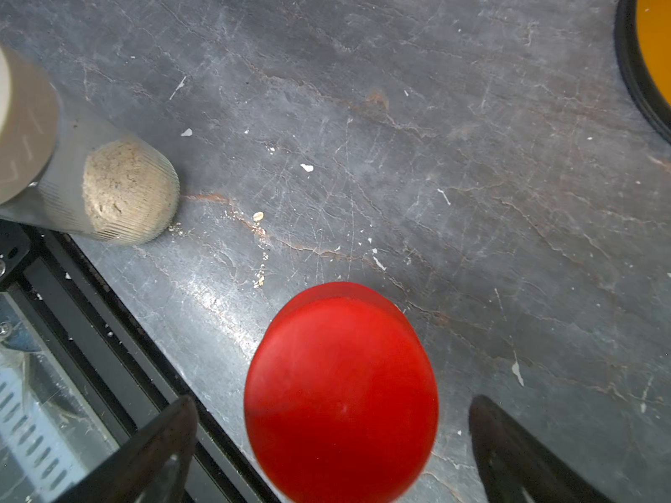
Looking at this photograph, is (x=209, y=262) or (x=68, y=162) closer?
(x=68, y=162)

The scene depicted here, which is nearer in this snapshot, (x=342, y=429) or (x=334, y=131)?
(x=342, y=429)

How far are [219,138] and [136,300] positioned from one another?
150 millimetres

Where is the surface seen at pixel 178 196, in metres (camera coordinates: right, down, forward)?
(-0.135, -0.044, 0.239)

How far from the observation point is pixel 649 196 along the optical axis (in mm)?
217

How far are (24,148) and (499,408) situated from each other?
21.9 cm

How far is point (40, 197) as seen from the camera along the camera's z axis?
0.487 ft

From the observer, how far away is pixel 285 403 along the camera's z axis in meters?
0.083

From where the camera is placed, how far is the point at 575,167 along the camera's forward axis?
0.737 ft

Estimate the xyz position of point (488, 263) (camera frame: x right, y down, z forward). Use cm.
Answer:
(12.0, 0.9, 22.0)

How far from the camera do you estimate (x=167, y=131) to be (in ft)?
0.844

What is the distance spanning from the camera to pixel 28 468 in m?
0.222

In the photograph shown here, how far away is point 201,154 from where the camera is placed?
25.2 centimetres

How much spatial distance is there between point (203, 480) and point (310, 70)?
0.328 metres

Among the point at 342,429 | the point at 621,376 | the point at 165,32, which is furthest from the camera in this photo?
the point at 165,32

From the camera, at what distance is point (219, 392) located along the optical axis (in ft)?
0.733

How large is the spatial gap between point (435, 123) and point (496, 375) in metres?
0.193
